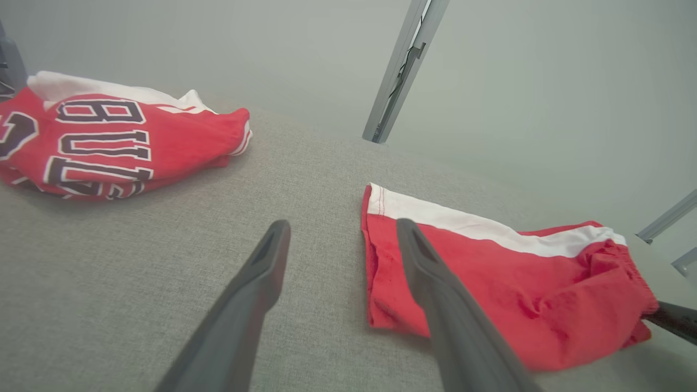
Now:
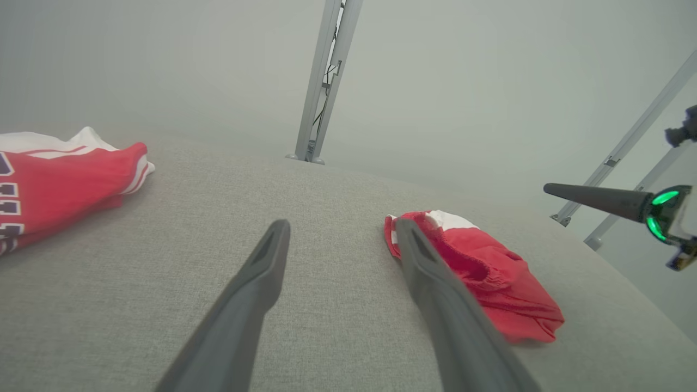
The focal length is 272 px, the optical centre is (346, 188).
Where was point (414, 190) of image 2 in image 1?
[493, 186]
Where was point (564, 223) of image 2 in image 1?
[648, 241]
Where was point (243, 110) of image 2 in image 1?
[319, 88]
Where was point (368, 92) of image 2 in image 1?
[447, 78]
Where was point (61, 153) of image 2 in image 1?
[179, 110]
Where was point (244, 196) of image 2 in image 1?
[332, 171]
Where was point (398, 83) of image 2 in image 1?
[482, 71]
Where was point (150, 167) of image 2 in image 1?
[250, 133]
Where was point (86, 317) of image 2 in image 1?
[205, 263]
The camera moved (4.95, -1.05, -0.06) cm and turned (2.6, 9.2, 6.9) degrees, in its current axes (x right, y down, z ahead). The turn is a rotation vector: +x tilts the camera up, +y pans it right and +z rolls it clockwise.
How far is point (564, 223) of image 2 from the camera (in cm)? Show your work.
Match in image 1: (648, 241)
Lens distortion: too large to triangulate
Estimated depth ~ 98.8 cm
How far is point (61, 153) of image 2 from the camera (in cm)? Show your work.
Match in image 1: (179, 110)
Lens distortion: too large to triangulate
Estimated depth ~ 23.3 cm
